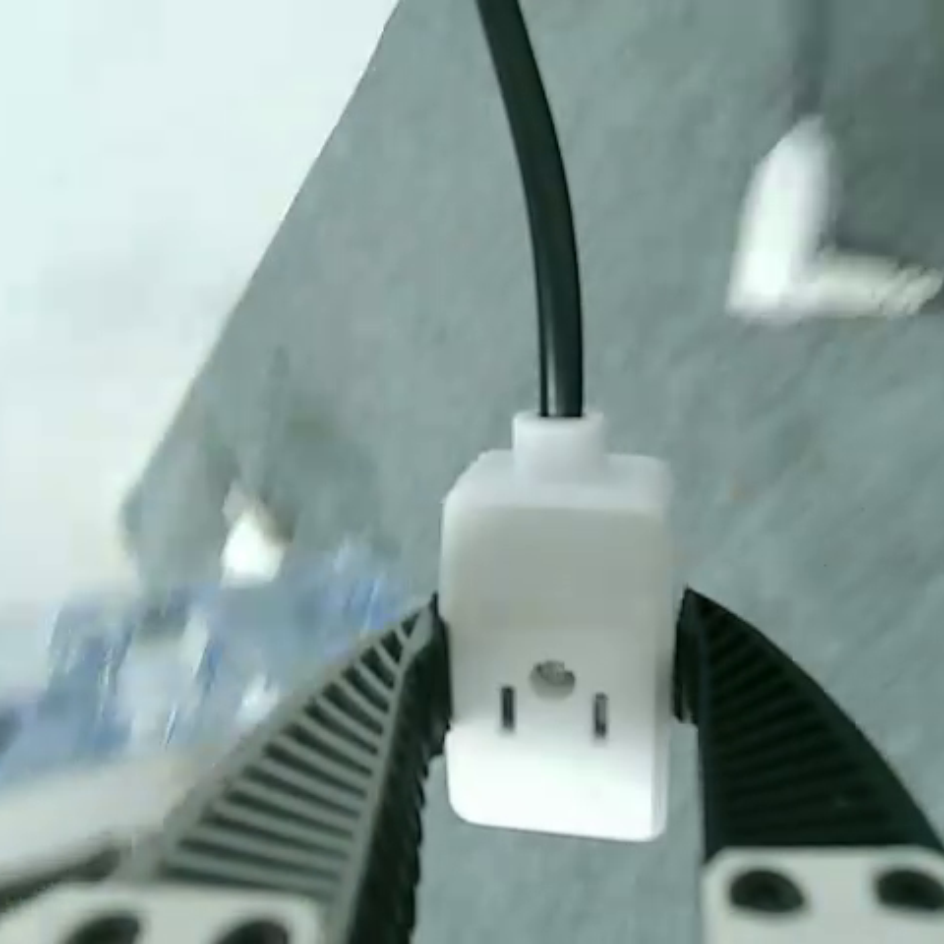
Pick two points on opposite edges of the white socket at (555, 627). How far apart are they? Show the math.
Physical size ≈ 3.0 cm
Edge pixels: (449, 627), (673, 627)
Apparent size = 673 - 449 = 224 px
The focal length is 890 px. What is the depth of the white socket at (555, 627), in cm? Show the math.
Depth = focal length * physical size / apparent size = 890 * 3.0 / 224 = 11.9 cm
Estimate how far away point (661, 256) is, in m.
0.358
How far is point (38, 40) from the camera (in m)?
0.469
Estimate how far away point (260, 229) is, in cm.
64.0
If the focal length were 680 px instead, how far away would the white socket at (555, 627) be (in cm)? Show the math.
Depth = focal length * physical size / apparent size = 680 * 3.0 / 224 = 9.1 cm
